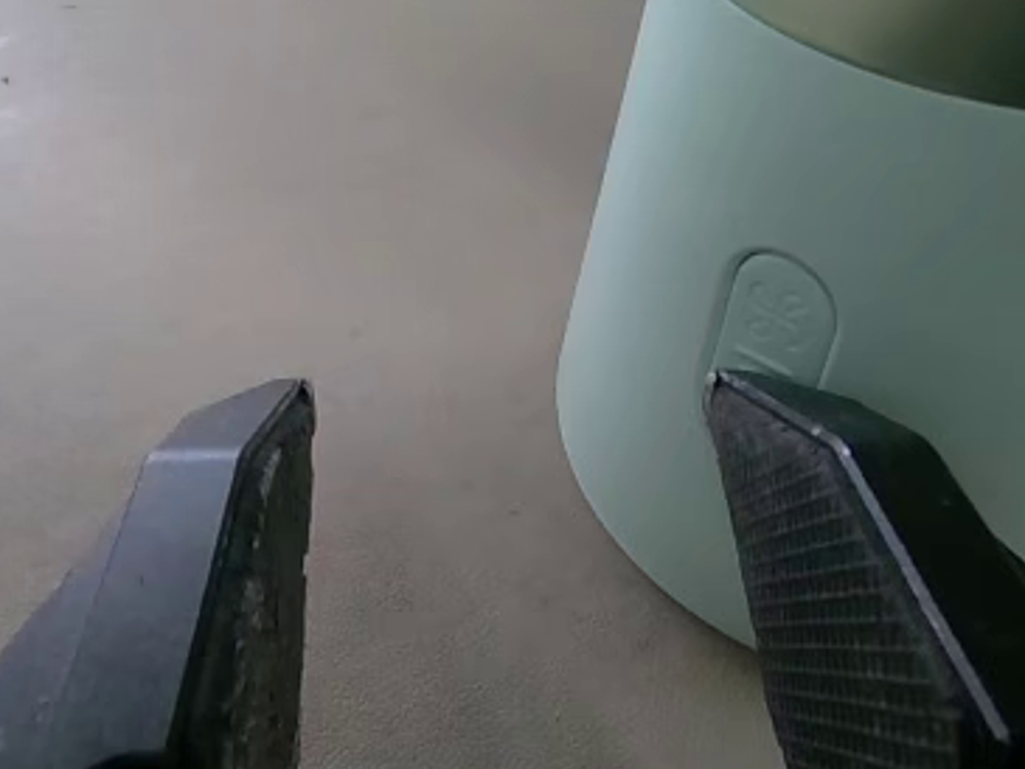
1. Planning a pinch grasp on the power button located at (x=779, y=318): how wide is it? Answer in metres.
approx. 0.010 m
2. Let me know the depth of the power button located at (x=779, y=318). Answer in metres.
approx. 0.100 m
